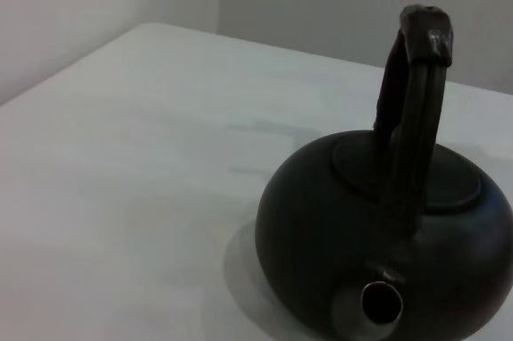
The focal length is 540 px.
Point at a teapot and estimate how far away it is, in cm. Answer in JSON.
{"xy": [389, 241], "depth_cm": 23.6}
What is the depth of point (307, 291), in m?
0.254
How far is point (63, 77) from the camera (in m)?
0.524
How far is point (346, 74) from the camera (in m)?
0.598
